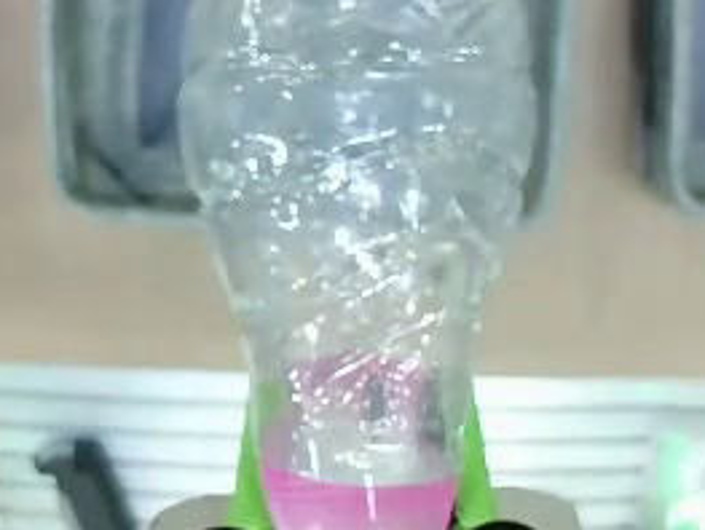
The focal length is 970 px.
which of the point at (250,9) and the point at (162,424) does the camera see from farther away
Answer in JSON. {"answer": "point at (162,424)"}
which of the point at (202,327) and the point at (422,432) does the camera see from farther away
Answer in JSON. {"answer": "point at (202,327)"}
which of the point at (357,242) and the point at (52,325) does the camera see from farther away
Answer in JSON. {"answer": "point at (52,325)"}
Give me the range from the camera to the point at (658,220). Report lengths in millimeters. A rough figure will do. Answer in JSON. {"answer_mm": 629}
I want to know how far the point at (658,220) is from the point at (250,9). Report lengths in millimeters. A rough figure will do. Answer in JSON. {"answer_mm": 555}
